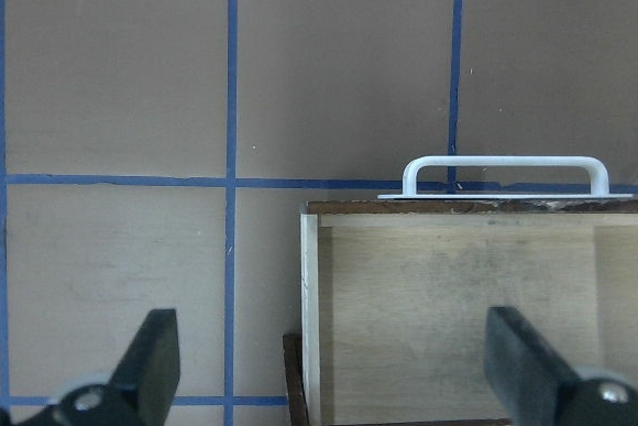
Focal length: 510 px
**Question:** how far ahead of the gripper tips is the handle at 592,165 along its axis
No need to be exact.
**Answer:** about 26 centimeters

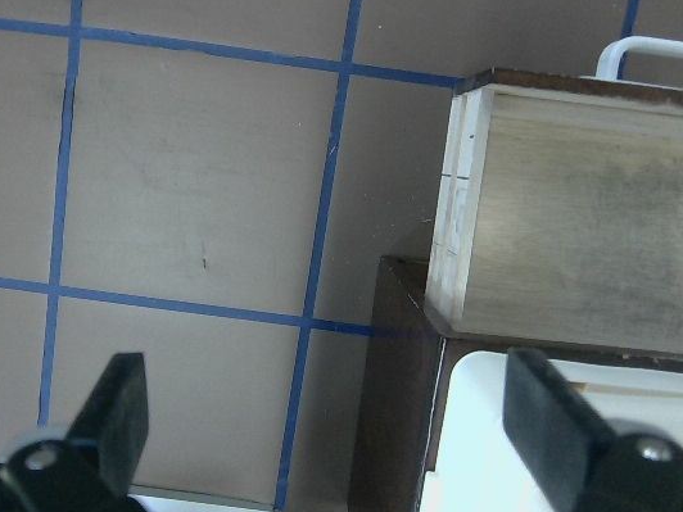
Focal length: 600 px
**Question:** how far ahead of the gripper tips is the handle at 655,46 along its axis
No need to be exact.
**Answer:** about 25 centimeters

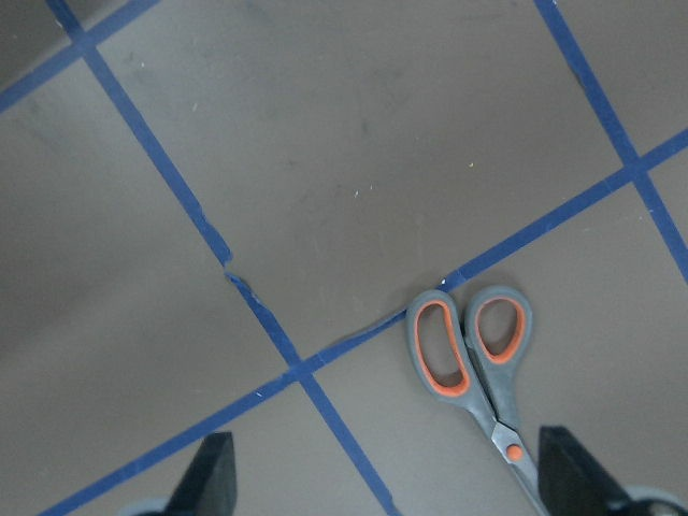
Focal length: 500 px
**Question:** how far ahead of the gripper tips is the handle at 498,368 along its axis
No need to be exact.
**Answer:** about 15 centimeters

